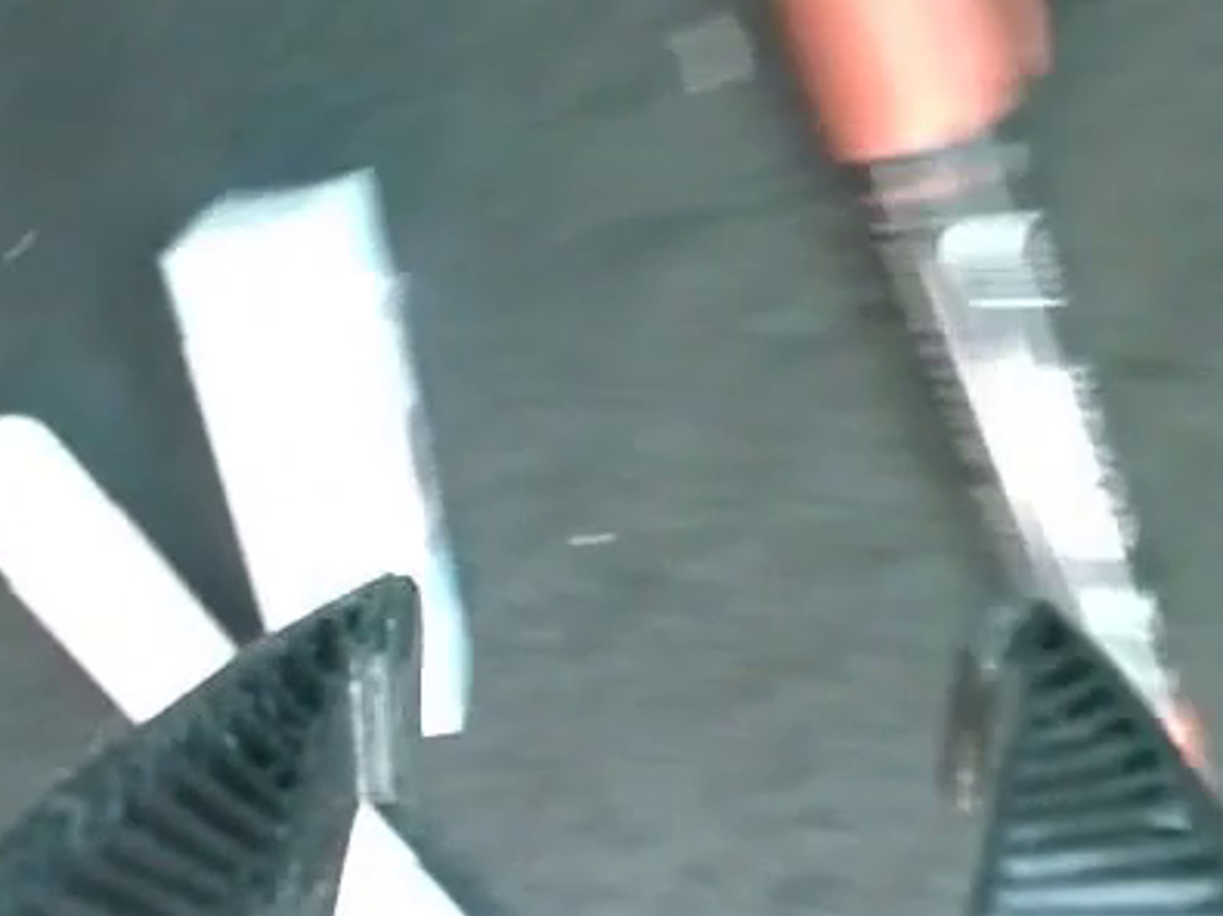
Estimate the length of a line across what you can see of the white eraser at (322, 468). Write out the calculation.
Physical span ≈ 2.4 cm
Edge pixels: (227, 493), (429, 442)
Apparent span = √((429 − 227)² + (493 − 442)²) = 208 px
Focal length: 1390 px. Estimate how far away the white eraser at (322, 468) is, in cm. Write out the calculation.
Depth = focal length × physical span ÷ apparent span = 1390 × 2.4 ÷ 208 = 16.0 cm
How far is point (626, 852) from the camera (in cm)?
18.6
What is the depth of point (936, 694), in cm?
17.3
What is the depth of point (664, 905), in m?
0.190
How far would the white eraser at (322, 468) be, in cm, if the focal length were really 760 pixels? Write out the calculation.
Depth = focal length × physical span ÷ apparent span = 760 × 2.4 ÷ 208 = 8.8 cm
